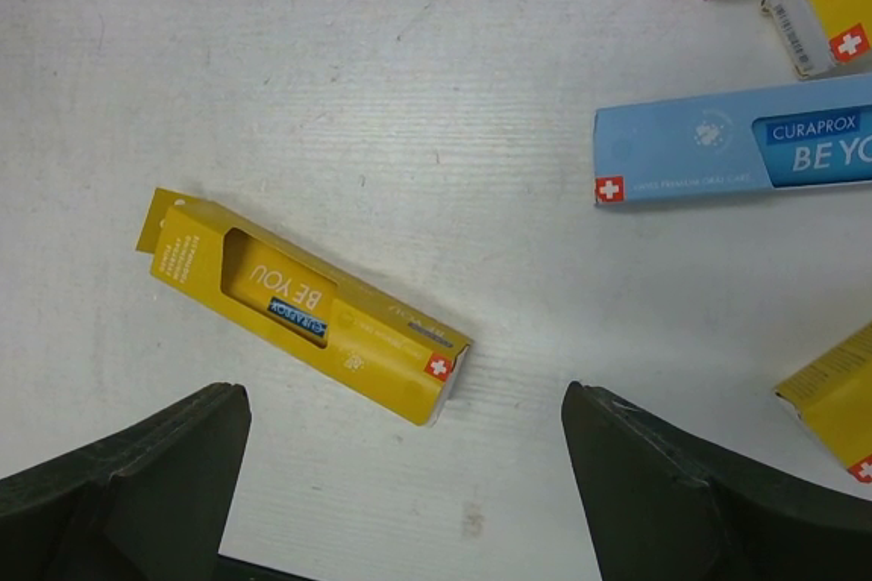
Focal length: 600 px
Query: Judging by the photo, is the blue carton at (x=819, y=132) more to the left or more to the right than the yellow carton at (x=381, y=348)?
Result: right
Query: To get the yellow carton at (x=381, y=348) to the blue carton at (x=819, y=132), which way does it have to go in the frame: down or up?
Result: up
